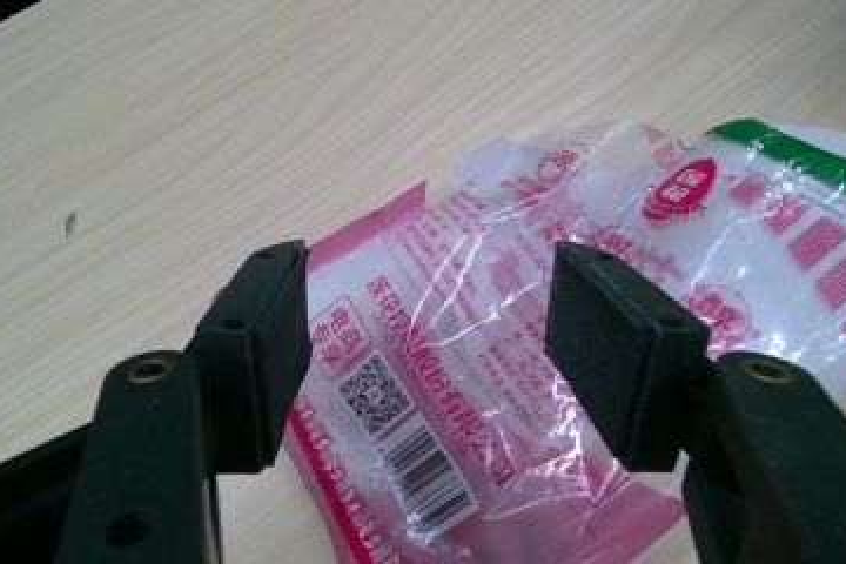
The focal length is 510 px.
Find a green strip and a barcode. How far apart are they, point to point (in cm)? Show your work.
Green strip: pixel (802, 158), depth ≈ 17.0 cm
Barcode: pixel (435, 501), depth ≈ 16.4 cm
Offset across the image ≈ 16.7 cm
Depth offset = 17.0 - 16.4 = 0.6 cm
Total distance = √(offset across the image² + depth offset²) = √(16.7² + 0.6²) = 16.7 cm
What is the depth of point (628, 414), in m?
0.080
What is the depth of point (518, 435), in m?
0.165
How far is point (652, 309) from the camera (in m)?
0.079
